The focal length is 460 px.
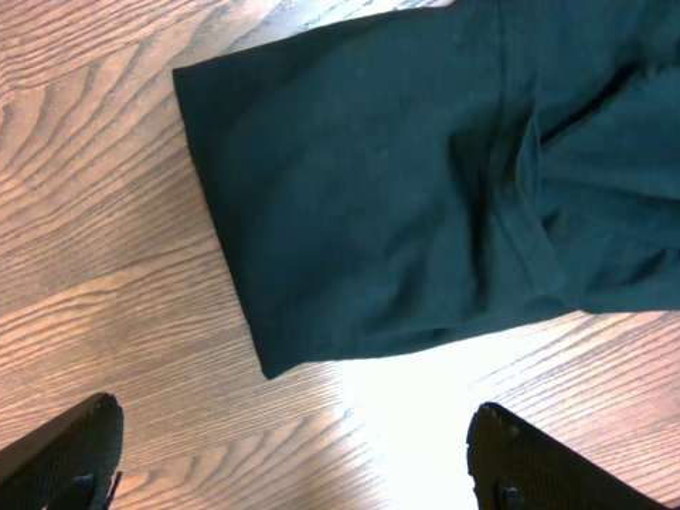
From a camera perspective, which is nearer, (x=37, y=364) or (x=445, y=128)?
(x=445, y=128)

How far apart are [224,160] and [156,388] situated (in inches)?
7.04

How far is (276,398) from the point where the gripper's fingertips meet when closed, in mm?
264

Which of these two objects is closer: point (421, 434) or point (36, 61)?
point (36, 61)

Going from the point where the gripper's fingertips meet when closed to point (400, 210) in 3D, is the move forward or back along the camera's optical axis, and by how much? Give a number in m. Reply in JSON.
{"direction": "forward", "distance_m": 0.206}

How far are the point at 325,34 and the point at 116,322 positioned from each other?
236mm

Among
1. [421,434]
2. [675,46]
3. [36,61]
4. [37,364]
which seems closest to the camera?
[36,61]

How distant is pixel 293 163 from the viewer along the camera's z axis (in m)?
0.291

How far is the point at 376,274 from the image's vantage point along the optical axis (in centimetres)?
30.6

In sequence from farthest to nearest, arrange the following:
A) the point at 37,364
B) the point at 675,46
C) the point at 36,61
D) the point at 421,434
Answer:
1. the point at 421,434
2. the point at 37,364
3. the point at 675,46
4. the point at 36,61

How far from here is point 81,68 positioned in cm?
26.2

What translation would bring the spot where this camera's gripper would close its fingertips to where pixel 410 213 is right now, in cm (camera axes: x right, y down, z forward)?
(5.4, -6.1, 20.6)

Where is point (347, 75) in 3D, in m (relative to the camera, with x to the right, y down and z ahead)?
(0.004, -0.108, 0.278)

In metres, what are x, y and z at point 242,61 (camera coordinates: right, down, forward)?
(-0.058, -0.116, 0.271)

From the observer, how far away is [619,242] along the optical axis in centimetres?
31.4

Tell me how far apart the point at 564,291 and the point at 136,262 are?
0.289 metres

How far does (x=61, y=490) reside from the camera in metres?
0.069

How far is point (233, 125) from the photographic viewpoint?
11.04 inches

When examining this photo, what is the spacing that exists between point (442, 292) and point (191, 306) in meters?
0.171

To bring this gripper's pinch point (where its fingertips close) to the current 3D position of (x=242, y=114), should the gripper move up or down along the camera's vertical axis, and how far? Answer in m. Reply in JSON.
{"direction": "up", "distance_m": 0.121}

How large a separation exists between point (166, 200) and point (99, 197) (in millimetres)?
43

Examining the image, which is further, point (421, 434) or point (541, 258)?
point (421, 434)

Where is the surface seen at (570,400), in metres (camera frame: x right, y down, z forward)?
(0.177, 0.112, 0.370)

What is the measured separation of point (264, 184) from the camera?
0.293 meters

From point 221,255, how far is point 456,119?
174 mm

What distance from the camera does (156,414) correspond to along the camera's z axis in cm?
34.0

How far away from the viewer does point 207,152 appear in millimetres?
284
